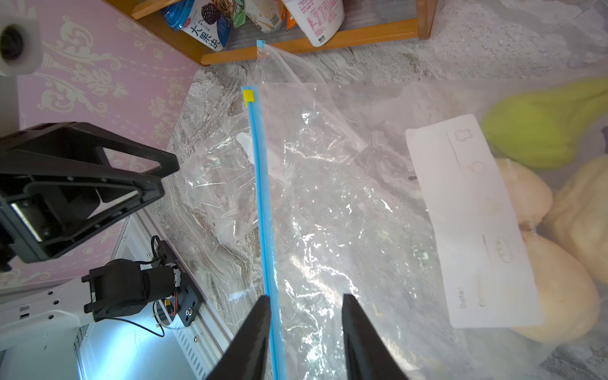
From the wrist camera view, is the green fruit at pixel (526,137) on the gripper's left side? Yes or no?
No.

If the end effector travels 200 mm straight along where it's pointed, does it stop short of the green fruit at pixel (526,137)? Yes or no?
No.

